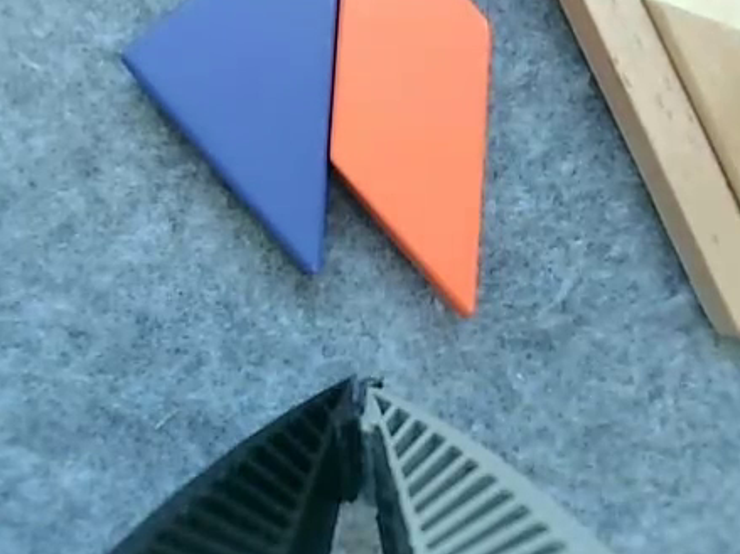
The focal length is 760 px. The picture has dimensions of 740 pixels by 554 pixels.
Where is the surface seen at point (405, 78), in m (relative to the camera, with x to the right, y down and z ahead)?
(0.006, -0.032, 0.122)

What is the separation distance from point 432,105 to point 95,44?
57 mm

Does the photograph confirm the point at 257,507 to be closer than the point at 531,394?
Yes

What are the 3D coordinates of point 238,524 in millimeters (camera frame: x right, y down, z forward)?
(-16, 30, 92)

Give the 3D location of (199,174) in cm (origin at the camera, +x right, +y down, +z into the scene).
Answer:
(-2.8, -1.7, 12.9)

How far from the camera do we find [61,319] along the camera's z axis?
12.7cm

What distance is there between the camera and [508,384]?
0.130m

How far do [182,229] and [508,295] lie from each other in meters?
0.056

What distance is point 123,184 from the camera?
0.129 meters

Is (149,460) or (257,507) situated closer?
(257,507)

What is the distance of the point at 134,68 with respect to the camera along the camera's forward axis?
0.396 feet

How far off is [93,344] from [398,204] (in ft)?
0.181

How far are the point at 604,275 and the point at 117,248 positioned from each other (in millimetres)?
83

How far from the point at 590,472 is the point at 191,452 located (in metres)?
0.068

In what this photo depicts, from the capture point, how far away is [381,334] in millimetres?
129

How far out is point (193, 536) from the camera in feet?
0.292

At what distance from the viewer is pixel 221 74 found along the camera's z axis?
121 mm

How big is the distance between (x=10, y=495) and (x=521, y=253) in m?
0.093

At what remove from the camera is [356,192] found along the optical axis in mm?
122

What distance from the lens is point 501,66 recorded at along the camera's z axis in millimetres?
133

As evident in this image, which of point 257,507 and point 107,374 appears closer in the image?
point 257,507
